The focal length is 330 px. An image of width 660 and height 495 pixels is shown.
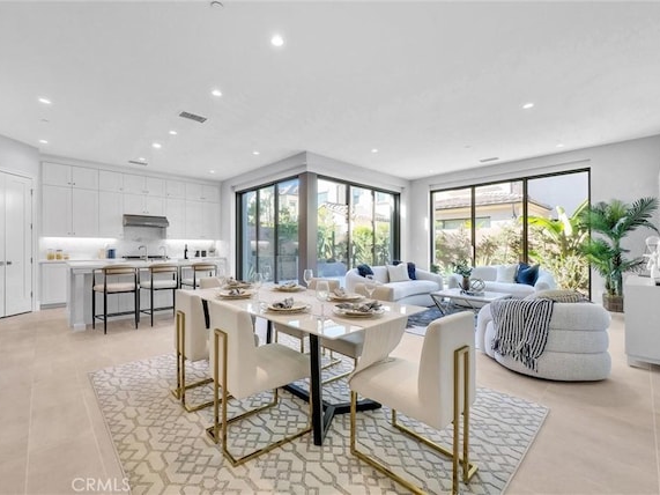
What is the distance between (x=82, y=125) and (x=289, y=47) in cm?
363

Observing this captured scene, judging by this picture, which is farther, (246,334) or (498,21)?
(498,21)

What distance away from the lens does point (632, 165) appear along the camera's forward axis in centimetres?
571

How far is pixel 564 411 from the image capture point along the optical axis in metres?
2.54

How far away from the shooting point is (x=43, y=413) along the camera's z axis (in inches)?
91.6

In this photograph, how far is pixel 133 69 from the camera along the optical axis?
3.19 meters

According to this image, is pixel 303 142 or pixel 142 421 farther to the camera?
pixel 303 142

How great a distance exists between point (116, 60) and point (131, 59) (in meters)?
0.15

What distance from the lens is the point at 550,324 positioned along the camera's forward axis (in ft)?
9.97

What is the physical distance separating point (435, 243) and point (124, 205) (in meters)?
7.27

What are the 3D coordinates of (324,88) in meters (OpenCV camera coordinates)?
(-0.07, -1.76, 3.70)

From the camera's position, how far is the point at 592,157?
609cm

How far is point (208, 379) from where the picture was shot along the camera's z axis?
2918 mm

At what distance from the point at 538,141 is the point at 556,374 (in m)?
4.12

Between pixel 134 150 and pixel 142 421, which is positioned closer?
pixel 142 421

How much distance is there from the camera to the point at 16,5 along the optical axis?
2324mm

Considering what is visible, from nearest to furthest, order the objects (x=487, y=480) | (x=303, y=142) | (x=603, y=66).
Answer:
(x=487, y=480) → (x=603, y=66) → (x=303, y=142)

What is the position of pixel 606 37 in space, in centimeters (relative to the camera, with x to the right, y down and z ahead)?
(230, -176, 291)

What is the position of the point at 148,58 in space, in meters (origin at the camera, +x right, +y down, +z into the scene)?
(-1.68, -1.74, 3.00)

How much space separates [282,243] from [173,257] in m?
2.89

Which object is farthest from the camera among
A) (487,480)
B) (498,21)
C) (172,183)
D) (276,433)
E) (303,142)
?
(172,183)

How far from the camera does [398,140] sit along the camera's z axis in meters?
5.56

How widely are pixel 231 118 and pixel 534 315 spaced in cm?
418
